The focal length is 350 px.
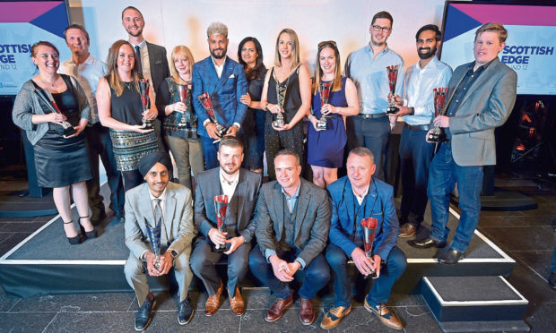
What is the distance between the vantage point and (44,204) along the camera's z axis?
4699 millimetres

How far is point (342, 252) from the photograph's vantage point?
2.57 m

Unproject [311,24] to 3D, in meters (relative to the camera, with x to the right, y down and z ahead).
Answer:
(0.46, -1.94, 4.80)

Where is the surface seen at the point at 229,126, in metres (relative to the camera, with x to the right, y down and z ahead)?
(-0.46, -0.37, 3.29)

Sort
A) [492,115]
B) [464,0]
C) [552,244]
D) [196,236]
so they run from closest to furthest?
[492,115]
[196,236]
[552,244]
[464,0]

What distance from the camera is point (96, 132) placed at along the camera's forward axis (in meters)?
3.45

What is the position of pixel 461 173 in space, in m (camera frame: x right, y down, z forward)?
(1.40, 0.05, 2.68)

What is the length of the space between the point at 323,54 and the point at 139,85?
1595mm

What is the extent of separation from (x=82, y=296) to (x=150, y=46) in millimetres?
2408

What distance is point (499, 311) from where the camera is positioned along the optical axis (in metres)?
2.58

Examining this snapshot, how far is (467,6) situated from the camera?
14.9 ft

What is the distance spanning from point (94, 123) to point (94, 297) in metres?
1.61

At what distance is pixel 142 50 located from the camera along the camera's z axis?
11.5ft

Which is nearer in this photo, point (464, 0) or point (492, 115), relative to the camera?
point (492, 115)

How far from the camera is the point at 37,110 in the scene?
9.38 feet

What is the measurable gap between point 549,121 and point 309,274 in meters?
5.20

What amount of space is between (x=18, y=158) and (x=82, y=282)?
429cm

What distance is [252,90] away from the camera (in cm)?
345

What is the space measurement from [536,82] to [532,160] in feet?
5.89

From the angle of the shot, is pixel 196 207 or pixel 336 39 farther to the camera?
pixel 336 39

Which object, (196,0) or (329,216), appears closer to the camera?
(329,216)

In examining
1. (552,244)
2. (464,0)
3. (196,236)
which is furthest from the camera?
(464,0)

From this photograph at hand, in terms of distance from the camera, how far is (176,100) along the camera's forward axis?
3.33 meters
